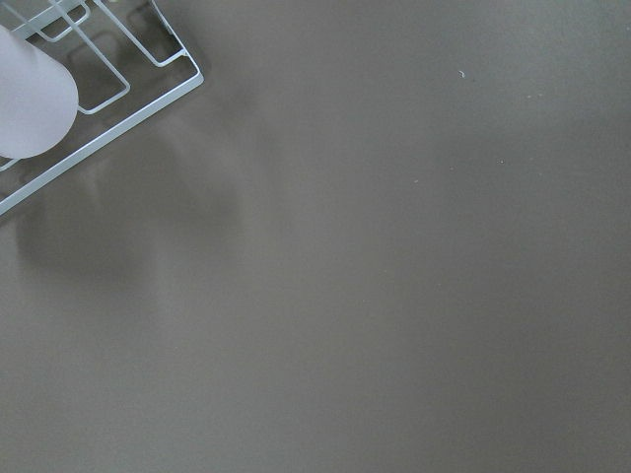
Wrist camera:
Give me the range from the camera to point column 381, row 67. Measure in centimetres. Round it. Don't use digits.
Forty centimetres.
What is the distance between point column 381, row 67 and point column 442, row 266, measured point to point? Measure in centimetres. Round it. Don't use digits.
Eighteen centimetres.
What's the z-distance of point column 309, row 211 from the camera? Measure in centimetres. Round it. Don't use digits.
Thirty-nine centimetres.
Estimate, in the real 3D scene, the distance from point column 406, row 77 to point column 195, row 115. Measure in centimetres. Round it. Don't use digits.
Nineteen centimetres.
